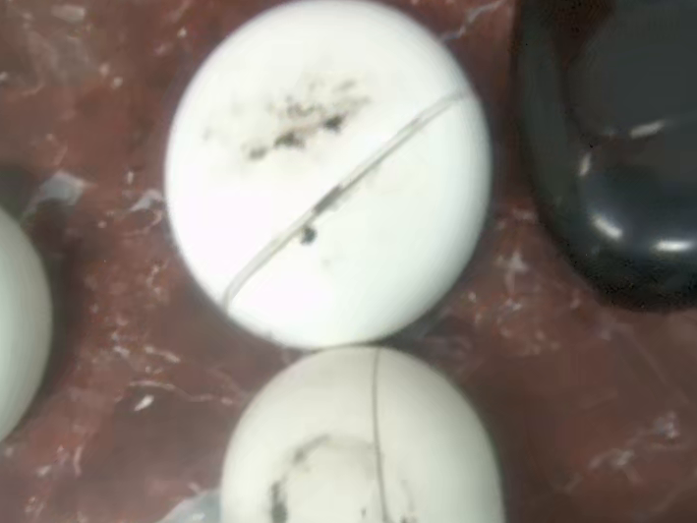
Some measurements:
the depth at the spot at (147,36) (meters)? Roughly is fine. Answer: about 0.13 meters
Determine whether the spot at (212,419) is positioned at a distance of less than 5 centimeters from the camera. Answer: no
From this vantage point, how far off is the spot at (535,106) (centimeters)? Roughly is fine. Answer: about 9 centimeters
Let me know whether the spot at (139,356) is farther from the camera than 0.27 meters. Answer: no
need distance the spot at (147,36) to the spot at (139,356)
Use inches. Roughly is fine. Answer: about 2 inches
